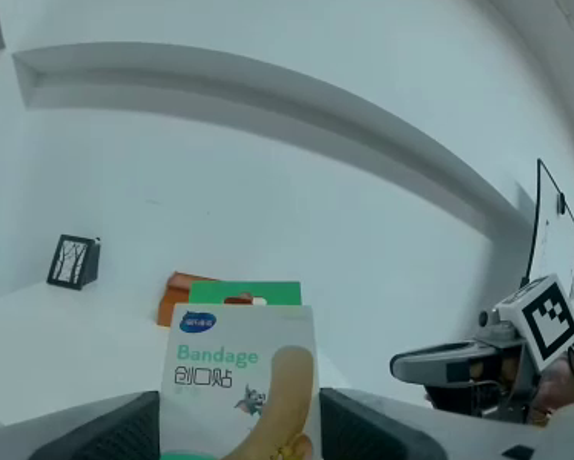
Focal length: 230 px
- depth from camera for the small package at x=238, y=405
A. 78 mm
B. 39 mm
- A.
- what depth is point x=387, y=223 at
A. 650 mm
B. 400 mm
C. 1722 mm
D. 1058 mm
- D.
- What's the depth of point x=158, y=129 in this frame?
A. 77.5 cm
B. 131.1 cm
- A.
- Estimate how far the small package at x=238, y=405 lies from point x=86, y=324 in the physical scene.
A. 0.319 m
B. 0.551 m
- B.
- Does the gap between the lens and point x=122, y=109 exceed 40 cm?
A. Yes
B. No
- A.
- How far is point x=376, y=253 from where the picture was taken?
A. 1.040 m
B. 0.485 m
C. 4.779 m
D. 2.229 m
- A.
